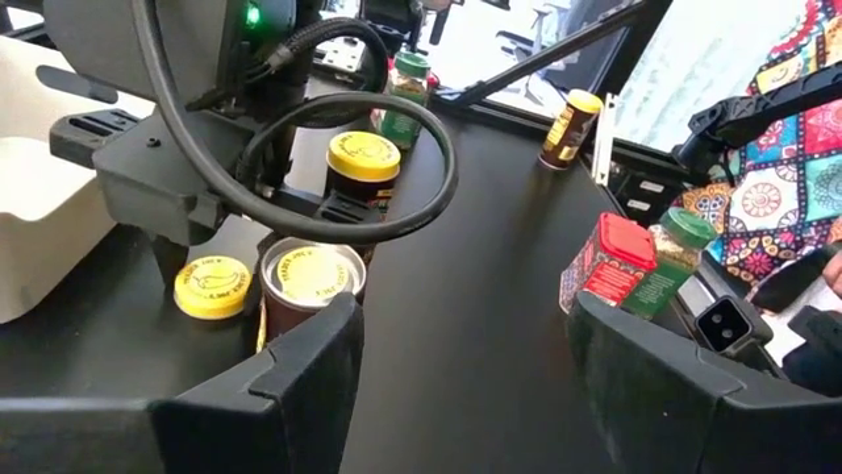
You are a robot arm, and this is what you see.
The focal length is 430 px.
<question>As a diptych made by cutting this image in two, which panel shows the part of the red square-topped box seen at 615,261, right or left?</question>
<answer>right</answer>
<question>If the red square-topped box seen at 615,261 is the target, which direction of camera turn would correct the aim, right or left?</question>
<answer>right</answer>
